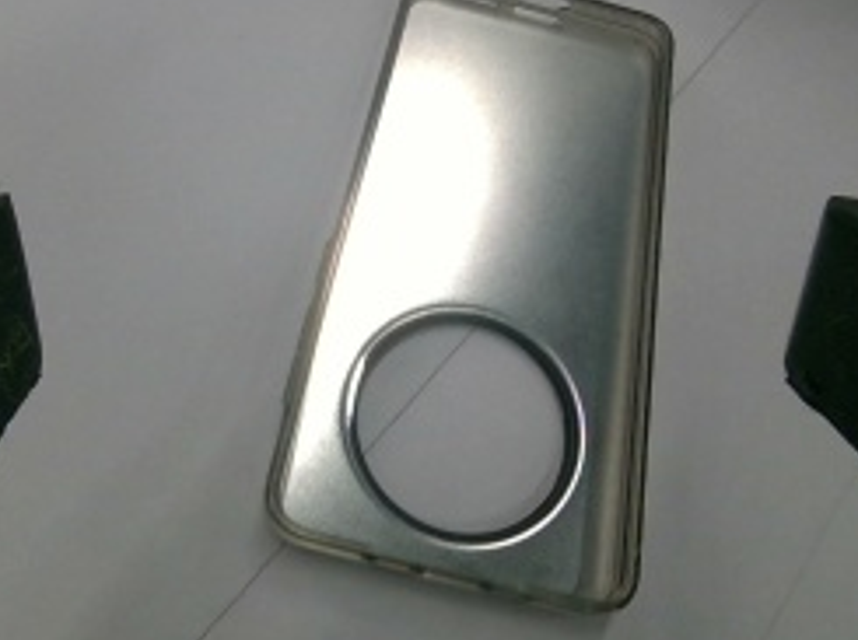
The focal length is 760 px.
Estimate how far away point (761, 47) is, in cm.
23.1
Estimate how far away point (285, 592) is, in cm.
15.9
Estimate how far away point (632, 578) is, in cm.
16.7
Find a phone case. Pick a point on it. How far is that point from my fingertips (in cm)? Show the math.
Where the fingertips would meet: at (398, 254), depth ≈ 10.8 cm
Phone case: at (481, 340), depth ≈ 18.5 cm
Forward = object depth - fingertip depth = 18.5 - 10.8 = 7.7 cm
Right of the fingertips ≈ 2.4 cm
Down from the fingertips ≈ 1.8 cm
Straight-line distance = √(forward² + right² + down²) = √(7.7² + 2.4² + 1.8²) = 8.3 cm
